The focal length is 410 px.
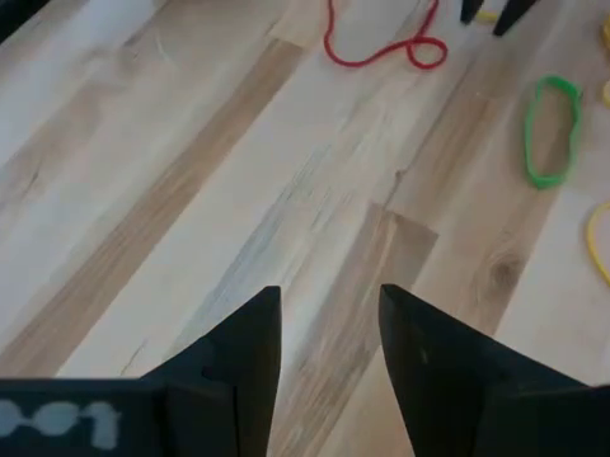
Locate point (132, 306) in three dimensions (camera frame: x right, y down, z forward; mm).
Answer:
(-92, 42, 217)

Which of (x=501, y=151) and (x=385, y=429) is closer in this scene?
(x=385, y=429)

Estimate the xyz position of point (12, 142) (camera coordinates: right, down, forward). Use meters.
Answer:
(-0.199, -0.058, 0.274)

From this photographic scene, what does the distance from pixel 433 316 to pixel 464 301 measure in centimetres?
13.1

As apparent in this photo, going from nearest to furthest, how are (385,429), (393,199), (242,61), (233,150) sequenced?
(385,429) → (393,199) → (233,150) → (242,61)

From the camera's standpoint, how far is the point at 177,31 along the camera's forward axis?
304 mm

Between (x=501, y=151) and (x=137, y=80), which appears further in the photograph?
(x=137, y=80)

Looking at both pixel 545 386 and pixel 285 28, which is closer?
pixel 545 386

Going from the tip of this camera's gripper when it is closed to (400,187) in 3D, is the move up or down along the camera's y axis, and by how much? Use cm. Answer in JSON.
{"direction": "up", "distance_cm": 4.3}

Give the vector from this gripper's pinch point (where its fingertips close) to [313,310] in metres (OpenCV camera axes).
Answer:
(-0.004, 0.021, 0.099)

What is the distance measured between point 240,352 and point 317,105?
0.219m

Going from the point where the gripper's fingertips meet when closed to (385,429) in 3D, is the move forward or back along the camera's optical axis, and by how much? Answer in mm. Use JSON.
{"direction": "forward", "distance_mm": 73}

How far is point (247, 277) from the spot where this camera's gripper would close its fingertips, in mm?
116

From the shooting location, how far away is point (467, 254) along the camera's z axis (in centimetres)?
21.4

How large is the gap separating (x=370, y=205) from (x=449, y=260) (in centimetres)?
5.1

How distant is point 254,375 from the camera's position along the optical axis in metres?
0.067

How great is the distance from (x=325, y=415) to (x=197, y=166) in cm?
15.8

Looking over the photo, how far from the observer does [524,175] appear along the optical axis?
0.753 feet

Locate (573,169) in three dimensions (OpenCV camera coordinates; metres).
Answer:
(0.148, -0.033, 0.229)

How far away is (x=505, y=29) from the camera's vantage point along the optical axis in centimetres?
23.9

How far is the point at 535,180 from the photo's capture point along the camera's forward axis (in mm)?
227

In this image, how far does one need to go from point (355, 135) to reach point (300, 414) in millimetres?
159

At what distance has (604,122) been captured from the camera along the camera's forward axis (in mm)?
239

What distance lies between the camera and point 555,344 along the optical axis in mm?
192

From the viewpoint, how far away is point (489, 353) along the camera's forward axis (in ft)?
0.225

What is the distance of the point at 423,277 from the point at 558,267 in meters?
0.067

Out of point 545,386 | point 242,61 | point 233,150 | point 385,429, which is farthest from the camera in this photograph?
point 242,61
